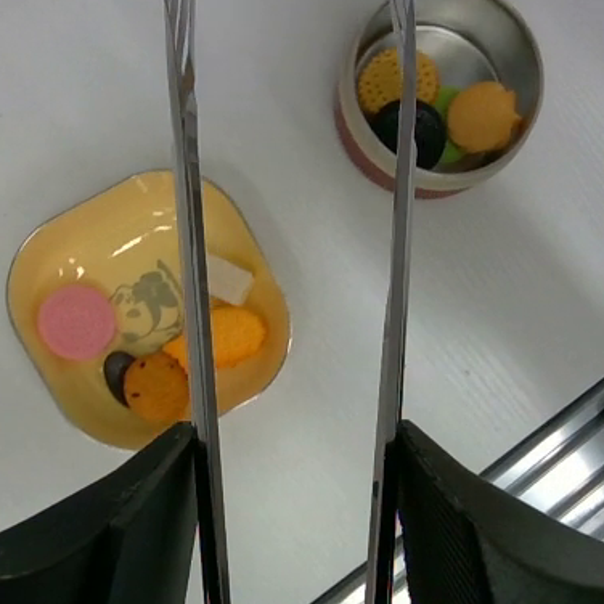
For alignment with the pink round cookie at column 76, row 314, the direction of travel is left.
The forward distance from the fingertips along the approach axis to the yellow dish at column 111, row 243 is 8.5 in.
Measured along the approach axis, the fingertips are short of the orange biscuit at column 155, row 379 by 5.7 in.
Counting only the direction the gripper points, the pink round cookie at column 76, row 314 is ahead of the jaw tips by 6.9 in.
